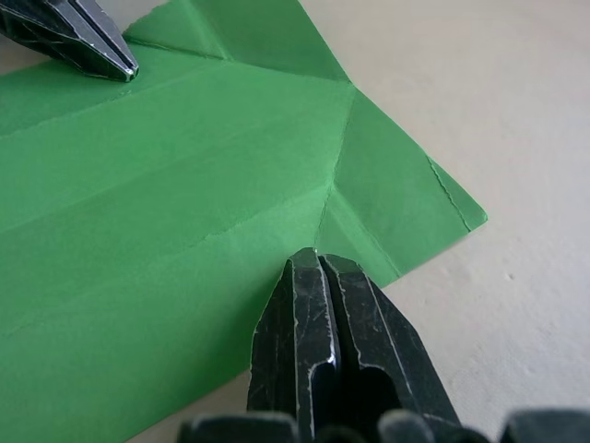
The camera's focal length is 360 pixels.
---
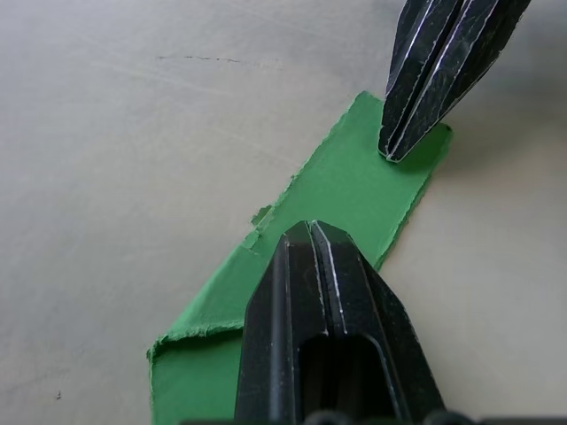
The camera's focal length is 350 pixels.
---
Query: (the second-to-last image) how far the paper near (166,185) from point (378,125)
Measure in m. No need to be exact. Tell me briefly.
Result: approx 0.08 m
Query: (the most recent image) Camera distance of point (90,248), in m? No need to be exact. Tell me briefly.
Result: The camera is 0.10 m from point (90,248).
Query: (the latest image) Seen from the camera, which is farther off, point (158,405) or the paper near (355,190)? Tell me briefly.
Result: The paper near (355,190).
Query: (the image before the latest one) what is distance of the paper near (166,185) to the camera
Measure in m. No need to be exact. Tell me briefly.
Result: Close to 0.12 m.
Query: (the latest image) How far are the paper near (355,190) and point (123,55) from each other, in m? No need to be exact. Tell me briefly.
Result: About 0.11 m apart.
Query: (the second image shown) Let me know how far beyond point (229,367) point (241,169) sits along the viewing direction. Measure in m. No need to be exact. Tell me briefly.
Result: Estimated 0.04 m.
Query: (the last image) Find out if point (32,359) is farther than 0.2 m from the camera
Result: No.
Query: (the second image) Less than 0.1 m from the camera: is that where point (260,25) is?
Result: No.
